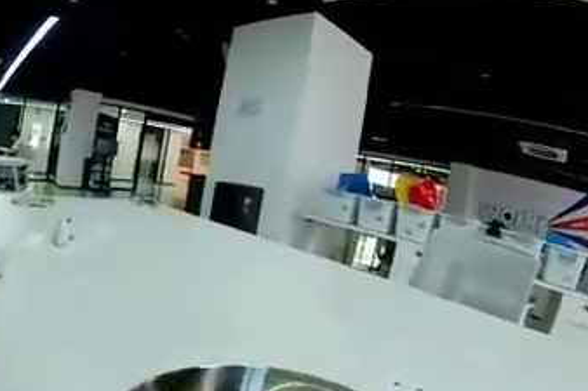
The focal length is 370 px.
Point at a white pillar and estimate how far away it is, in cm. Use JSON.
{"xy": [287, 129], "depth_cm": 293.6}
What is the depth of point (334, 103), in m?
3.130
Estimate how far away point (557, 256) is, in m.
1.562
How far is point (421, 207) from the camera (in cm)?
223.6
